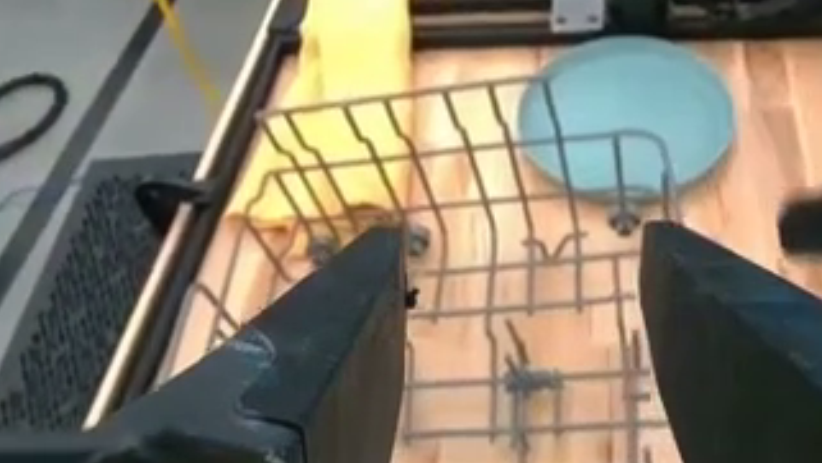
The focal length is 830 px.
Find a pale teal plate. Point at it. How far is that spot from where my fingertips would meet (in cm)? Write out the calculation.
Where the fingertips would meet: at (529, 268), depth ≈ 11.0 cm
Pale teal plate: at (636, 90), depth ≈ 77.7 cm
Ahead = object depth − fingertip depth = 77.7 − 11.0 = 66.7 cm
Right of the fingertips ≈ 16.1 cm
Down from the fingertips ≈ -5.0 cm
Straight-line distance = √(ahead² + right² + down²) = √(66.7² + 16.1² + (-5.0)²) = 68.8 cm
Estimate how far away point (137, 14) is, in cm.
252.7
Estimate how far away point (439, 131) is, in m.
0.787
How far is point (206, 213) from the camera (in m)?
0.741
